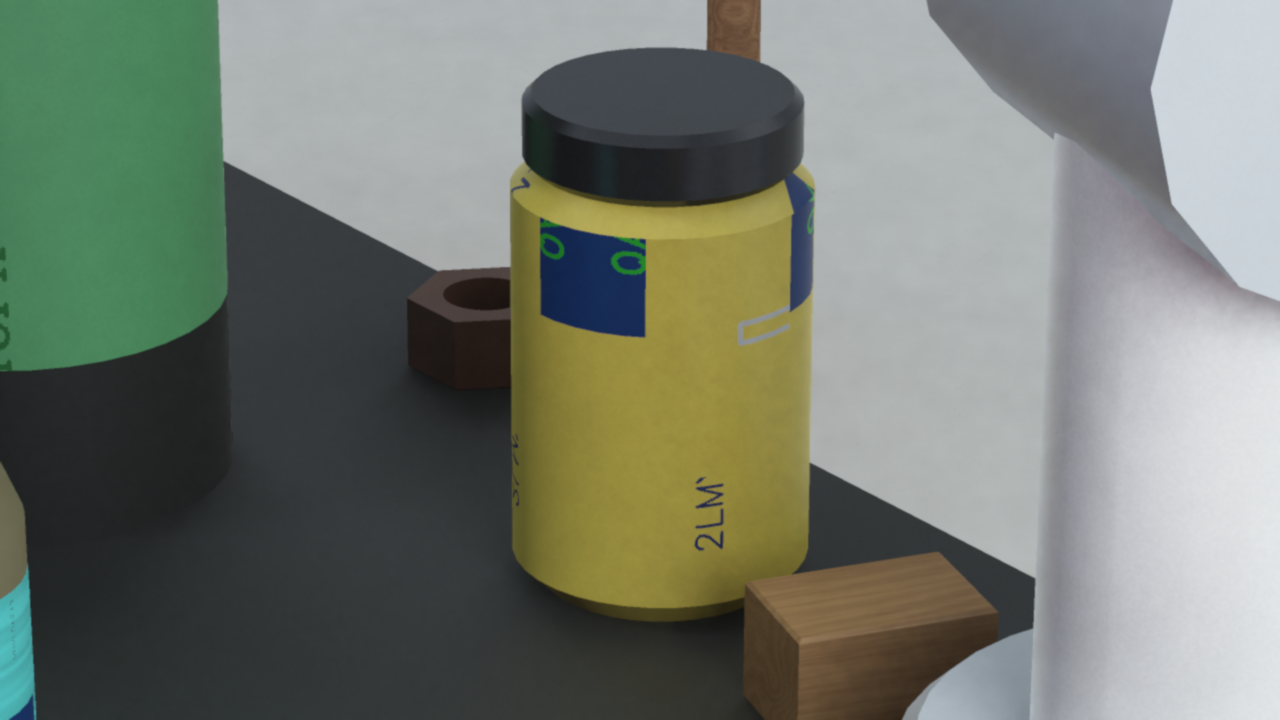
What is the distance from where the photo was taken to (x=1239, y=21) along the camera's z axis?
695 mm

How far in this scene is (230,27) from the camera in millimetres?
3563

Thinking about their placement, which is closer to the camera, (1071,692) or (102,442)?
(1071,692)

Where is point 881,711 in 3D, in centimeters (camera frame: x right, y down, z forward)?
(4.7, 6.8, 87.6)

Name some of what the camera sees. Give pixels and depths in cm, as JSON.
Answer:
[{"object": "block", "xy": [859, 637], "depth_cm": 86.8}, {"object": "nut", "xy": [462, 328], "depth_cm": 103.3}]

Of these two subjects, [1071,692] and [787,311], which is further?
[787,311]

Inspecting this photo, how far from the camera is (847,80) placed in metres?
3.453

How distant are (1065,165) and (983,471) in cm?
203.9

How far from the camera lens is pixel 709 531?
91.6cm

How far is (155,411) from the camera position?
0.964 metres

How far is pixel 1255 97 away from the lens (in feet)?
2.302

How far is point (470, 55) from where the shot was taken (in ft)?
11.493

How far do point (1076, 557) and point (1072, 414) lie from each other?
0.026m

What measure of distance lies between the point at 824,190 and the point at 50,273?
2.313 m

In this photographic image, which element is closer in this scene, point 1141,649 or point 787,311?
point 1141,649

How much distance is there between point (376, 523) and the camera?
3.190 feet

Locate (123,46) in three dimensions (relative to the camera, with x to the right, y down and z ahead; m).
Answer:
(-0.106, -0.064, 0.929)

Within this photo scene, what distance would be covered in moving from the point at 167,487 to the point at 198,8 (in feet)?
0.343
